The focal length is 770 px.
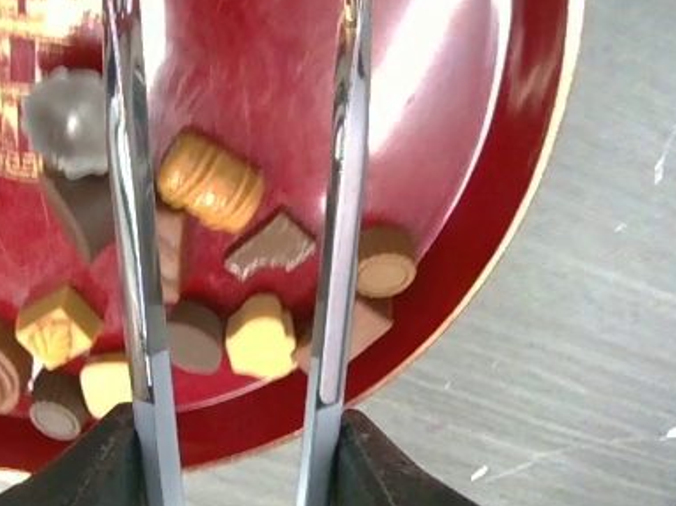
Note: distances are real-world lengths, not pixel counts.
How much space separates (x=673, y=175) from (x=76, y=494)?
0.23 meters

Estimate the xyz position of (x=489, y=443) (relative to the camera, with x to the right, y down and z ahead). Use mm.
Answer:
(62, 80, 321)

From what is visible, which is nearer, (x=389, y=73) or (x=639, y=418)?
(x=389, y=73)

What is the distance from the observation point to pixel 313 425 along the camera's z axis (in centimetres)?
12.8

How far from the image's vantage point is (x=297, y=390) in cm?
27.9

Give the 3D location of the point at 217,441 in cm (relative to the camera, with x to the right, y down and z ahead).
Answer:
(-4.5, 7.1, 27.9)

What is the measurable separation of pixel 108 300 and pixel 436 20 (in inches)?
5.54

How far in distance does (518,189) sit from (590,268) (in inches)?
2.53

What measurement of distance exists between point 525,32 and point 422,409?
0.15 metres

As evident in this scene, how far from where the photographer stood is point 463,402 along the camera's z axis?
1.010ft

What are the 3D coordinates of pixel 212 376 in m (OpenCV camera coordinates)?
(-0.048, 0.047, 0.284)

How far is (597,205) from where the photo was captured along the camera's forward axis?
26.6cm

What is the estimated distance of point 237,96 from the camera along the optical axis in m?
0.23

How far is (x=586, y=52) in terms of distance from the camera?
0.24 m

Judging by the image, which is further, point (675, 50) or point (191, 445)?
point (191, 445)

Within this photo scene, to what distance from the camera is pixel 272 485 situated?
0.32 meters

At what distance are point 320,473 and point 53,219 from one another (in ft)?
0.51

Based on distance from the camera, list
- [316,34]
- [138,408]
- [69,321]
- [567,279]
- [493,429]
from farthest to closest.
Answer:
[493,429] > [567,279] > [69,321] > [316,34] > [138,408]

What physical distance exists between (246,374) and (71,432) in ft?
0.23

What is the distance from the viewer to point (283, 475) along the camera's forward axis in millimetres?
321

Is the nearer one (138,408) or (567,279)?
(138,408)

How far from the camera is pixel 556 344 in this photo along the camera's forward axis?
296 millimetres

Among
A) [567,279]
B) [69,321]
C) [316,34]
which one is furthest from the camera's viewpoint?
[567,279]
